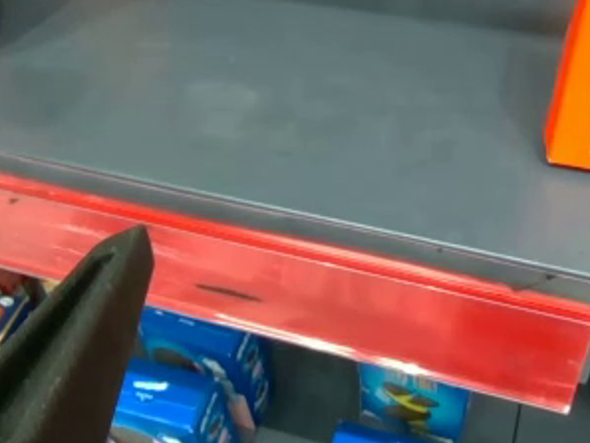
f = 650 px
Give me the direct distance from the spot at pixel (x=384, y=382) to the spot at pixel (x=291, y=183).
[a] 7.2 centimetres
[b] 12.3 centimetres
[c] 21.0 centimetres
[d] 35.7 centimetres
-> d
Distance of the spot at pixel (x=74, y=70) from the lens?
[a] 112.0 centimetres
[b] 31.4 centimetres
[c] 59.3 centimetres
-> b
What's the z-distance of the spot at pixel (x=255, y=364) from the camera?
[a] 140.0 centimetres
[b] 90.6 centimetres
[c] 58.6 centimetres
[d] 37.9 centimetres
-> c
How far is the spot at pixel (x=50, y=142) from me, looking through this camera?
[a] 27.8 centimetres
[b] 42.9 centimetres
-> a
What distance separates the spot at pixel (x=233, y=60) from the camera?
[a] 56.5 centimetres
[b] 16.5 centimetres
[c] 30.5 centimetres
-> c
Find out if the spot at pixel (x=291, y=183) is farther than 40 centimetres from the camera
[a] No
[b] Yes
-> a
